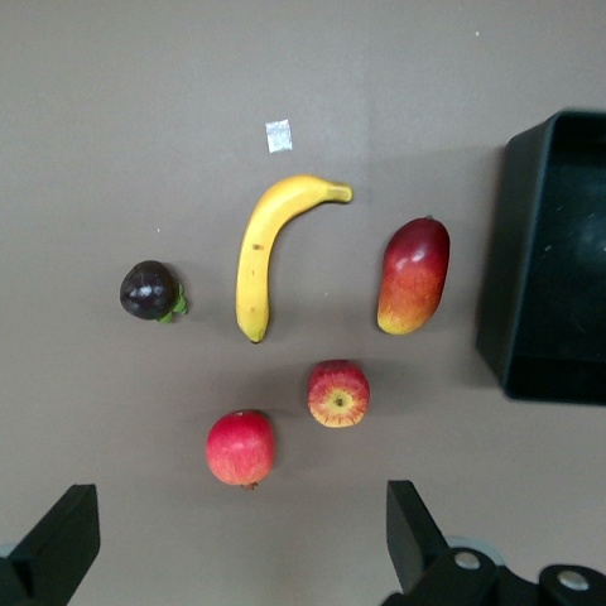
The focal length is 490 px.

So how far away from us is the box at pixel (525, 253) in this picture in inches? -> 16.4 in
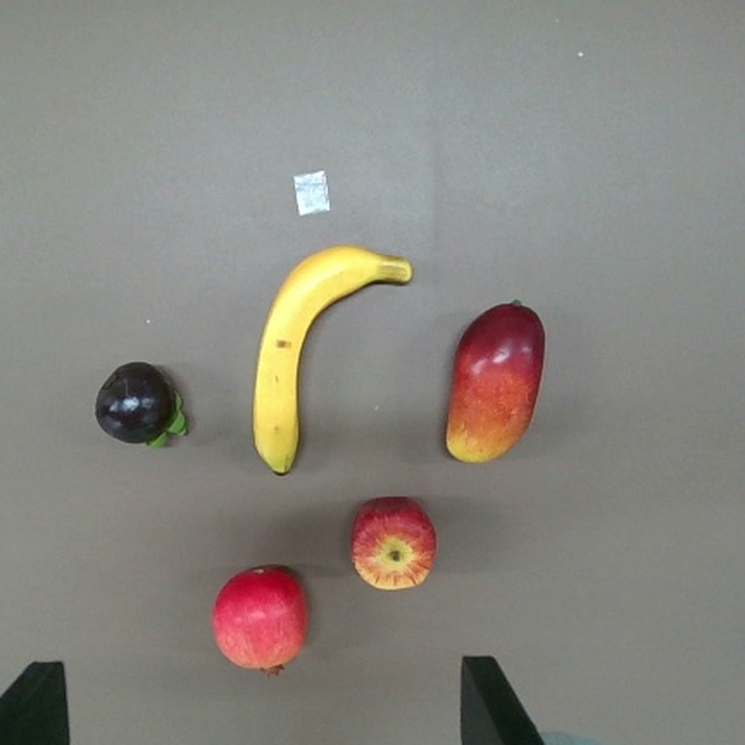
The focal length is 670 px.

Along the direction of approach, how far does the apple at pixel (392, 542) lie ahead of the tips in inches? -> 12.9 in
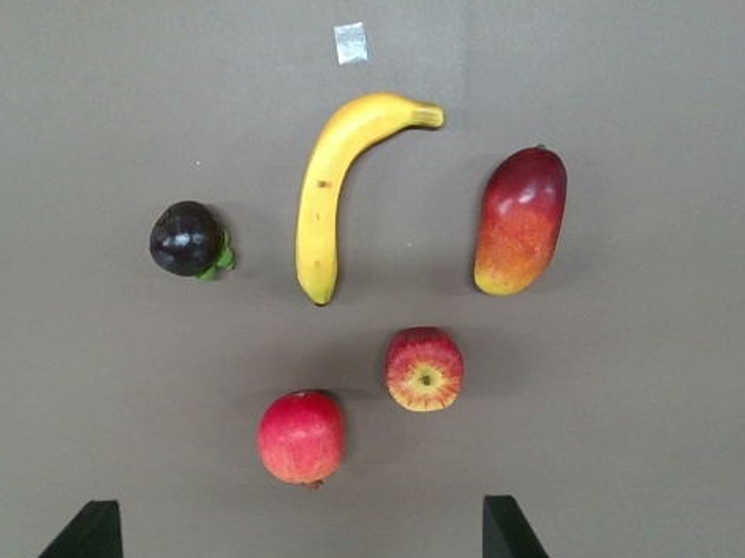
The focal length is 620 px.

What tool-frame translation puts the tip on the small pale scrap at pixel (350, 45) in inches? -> 0.6 in right, 8.8 in up and 13.9 in forward
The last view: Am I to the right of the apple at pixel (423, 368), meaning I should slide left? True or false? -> false
